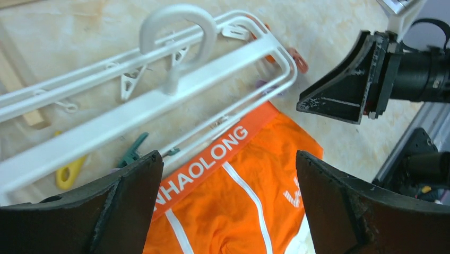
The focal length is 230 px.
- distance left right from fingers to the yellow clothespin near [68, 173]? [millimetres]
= left by 162
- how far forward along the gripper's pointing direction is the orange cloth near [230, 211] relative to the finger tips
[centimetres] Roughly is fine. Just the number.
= 2
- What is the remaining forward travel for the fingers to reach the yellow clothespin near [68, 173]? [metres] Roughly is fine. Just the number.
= 0.03
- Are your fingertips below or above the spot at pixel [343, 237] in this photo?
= above
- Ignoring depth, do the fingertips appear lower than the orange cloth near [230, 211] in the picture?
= no
